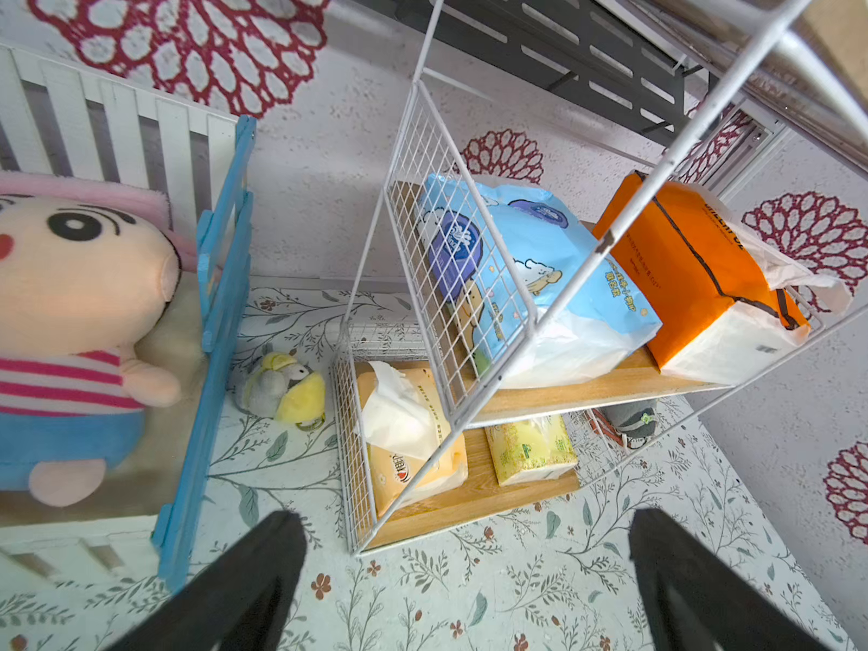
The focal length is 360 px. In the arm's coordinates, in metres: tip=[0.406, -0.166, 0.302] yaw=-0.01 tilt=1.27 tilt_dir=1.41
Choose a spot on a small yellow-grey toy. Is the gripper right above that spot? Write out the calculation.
Small yellow-grey toy: pixel (280, 385)
Going straight down, the gripper lands at: (314, 643)
Gap right in the image ≈ -0.088 m
Gap up in the image ≈ 0.170 m
Image right, in the arm's axes = (cos(yaw), sin(yaw)) = (cos(-0.01), sin(-0.01)) = (1.000, -0.010)
Image up, in the arm's axes = (-sin(yaw), cos(yaw)) = (0.010, 1.000)
Move = gap right · image right + gap up · image up = -0.088 · (1.000, -0.010) + 0.170 · (0.010, 1.000) = (-0.086, 0.171) m
Goal = tip + move = (0.406, -0.166) + (-0.086, 0.171) = (0.320, 0.005) m
Length of the move = √((-0.086)² + 0.171²) = 0.191 m
Lined up (within 0.02 m)? 0.191 ≥ 0.02, so no
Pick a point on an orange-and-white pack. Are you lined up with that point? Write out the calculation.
Orange-and-white pack: pixel (702, 271)
Going straight down, the gripper lands at: (314, 643)
Gap right in the image ≈ 0.161 m
Gap up in the image ≈ 0.164 m
Image right, in the arm's axes = (cos(yaw), sin(yaw)) = (cos(-0.01), sin(-0.01)) = (1.000, -0.010)
Image up, in the arm's axes = (-sin(yaw), cos(yaw)) = (0.010, 1.000)
Move = gap right · image right + gap up · image up = 0.161 · (1.000, -0.010) + 0.164 · (0.010, 1.000) = (0.163, 0.162) m
Goal = tip + move = (0.406, -0.166) + (0.163, 0.162) = (0.569, -0.004) m
Length of the move = √(0.163² + 0.162²) = 0.230 m
Lined up (within 0.02 m)? 0.230 ≥ 0.02, so no
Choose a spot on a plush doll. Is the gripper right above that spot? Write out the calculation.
Plush doll: pixel (66, 282)
Going straight down, the gripper lands at: (314, 643)
Gap right in the image ≈ -0.198 m
Gap up in the image ≈ 0.132 m
Image right, in the arm's axes = (cos(yaw), sin(yaw)) = (cos(-0.01), sin(-0.01)) = (1.000, -0.010)
Image up, in the arm's axes = (-sin(yaw), cos(yaw)) = (0.010, 1.000)
Move = gap right · image right + gap up · image up = -0.198 · (1.000, -0.010) + 0.132 · (0.010, 1.000) = (-0.197, 0.134) m
Goal = tip + move = (0.406, -0.166) + (-0.197, 0.134) = (0.209, -0.032) m
Length of the move = √((-0.197)² + 0.134²) = 0.238 m
Lined up (within 0.02 m)? 0.238 ≥ 0.02, so no
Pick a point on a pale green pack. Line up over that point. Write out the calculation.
Pale green pack: pixel (527, 451)
Going straight down, the gripper lands at: (314, 643)
Gap right in the image ≈ 0.176 m
Gap up in the image ≈ 0.160 m
Image right, in the arm's axes = (cos(yaw), sin(yaw)) = (cos(-0.01), sin(-0.01)) = (1.000, -0.010)
Image up, in the arm's axes = (-sin(yaw), cos(yaw)) = (0.010, 1.000)
Move = gap right · image right + gap up · image up = 0.176 · (1.000, -0.010) + 0.160 · (0.010, 1.000) = (0.178, 0.158) m
Goal = tip + move = (0.406, -0.166) + (0.178, 0.158) = (0.584, -0.008) m
Length of the move = √(0.178² + 0.158²) = 0.238 m
Lined up before moving (within 0.02 m)? 0.238 ≥ 0.02, so no
